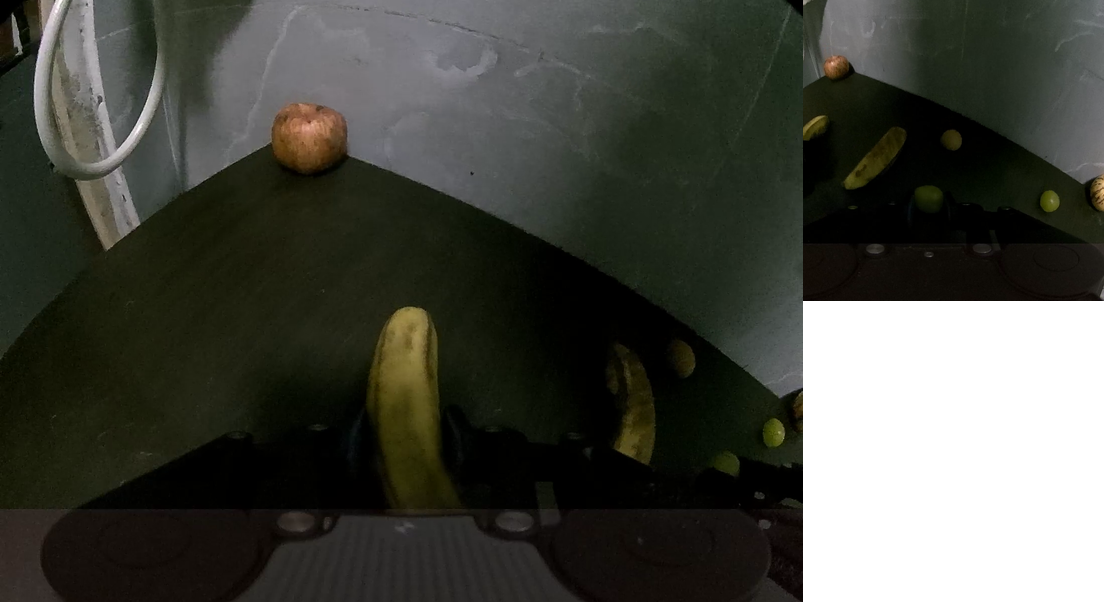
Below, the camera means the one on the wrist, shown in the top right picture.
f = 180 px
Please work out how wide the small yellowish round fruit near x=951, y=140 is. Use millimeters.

Roughly 25 mm.

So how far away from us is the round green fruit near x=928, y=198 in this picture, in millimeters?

Roughly 139 mm.

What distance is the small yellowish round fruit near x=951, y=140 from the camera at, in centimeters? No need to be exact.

Roughly 22 cm.

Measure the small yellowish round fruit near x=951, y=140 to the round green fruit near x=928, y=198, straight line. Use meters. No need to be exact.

Roughly 0.10 m.

